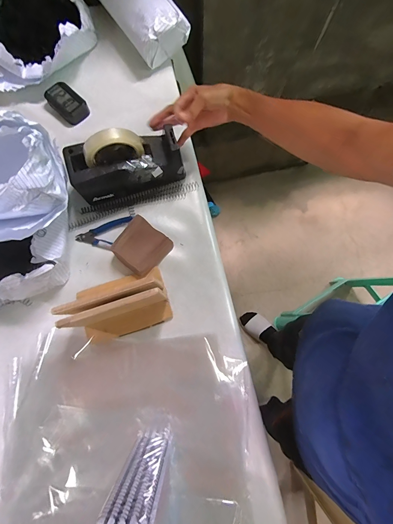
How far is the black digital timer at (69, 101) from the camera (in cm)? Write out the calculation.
Edge pixels: (50, 86), (84, 120)
Actual size ≈ 10.0 cm
Size in the image = √((84 − 50)² + (120 − 86)²) = 48 px
Focal length ≈ 270 px
Depth = focal length × actual size ÷ size in the image = 270 × 10.0 ÷ 48 = 56.2 cm
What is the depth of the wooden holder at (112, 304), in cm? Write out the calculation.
Edge pixels: (56, 327), (167, 292)
Actual size ≈ 19.2 cm
Size in the image = √((167 − 56)² + (327 − 292)²) = 116 px
Depth = focal length × actual size ÷ size in the image = 270 × 19.2 ÷ 116 = 44.7 cm
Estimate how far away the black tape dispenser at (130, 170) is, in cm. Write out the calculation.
Edge pixels: (69, 180), (178, 146)
Actual size ≈ 20.9 cm
Size in the image = √((178 − 69)² + (180 − 146)²) = 114 px
Depth = focal length × actual size ÷ size in the image = 270 × 20.9 ÷ 114 = 49.5 cm
